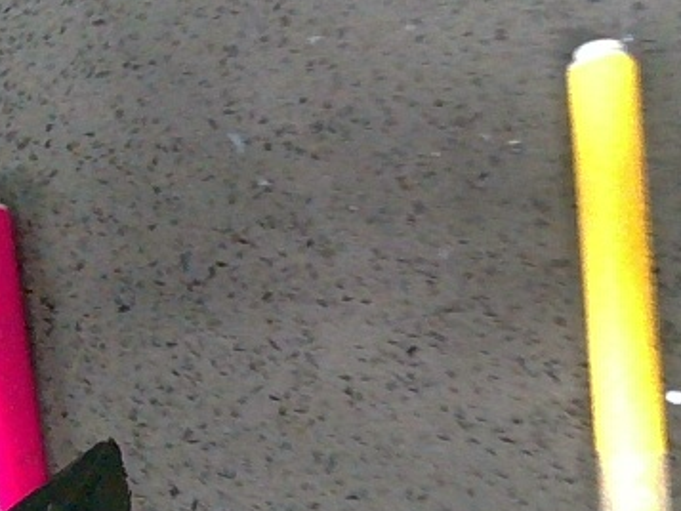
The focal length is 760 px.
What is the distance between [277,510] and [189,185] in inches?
3.40

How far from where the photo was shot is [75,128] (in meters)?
0.209

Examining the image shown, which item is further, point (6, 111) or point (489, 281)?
point (6, 111)

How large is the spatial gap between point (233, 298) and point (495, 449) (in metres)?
0.075

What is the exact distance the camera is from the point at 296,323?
0.632ft

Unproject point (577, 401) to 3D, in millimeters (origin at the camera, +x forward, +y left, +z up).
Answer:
(180, -57, -35)

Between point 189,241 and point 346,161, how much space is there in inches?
1.80

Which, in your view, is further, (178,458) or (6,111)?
(6,111)

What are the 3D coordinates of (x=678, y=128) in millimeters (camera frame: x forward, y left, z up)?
(185, -83, 31)

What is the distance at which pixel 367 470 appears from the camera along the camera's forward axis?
185 millimetres

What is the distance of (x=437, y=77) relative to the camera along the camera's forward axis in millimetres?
196

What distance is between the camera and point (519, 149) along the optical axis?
0.191 meters

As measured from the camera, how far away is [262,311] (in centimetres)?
19.4

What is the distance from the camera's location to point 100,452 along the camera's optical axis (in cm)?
9.4

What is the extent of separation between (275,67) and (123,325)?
7.8 centimetres

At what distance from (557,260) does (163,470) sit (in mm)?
112

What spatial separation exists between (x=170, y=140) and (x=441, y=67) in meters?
0.073

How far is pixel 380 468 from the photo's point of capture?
0.184 metres

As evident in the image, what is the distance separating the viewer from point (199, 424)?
0.631 ft

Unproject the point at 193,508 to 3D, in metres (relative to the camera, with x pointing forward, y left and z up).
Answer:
(0.190, 0.037, -0.064)
